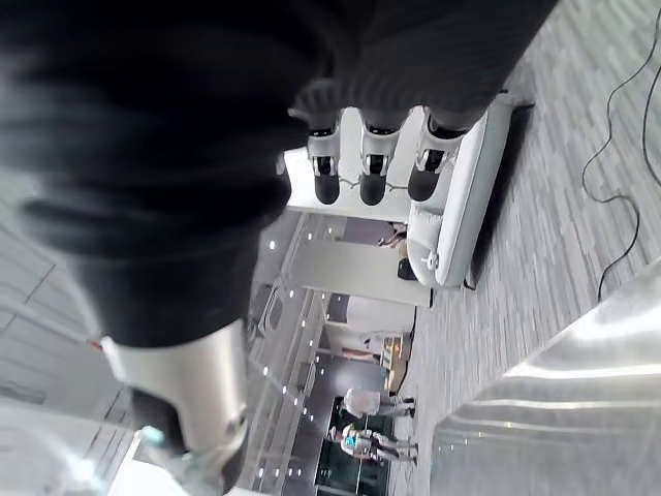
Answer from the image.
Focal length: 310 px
<question>Is it pixel (585, 359) or pixel (145, 433) that's farther from the camera?</question>
<answer>That's pixel (585, 359).</answer>
<question>How far is pixel (159, 380) from where the picture was taken?</question>
<answer>It's 69 mm away.</answer>
<question>Of pixel (443, 53) and pixel (627, 460), which is a longer way from the camera?</question>
<answer>The farther one is pixel (627, 460).</answer>
<question>Need depth of pixel (631, 302) from the camera.</question>
<answer>176 mm or so.</answer>
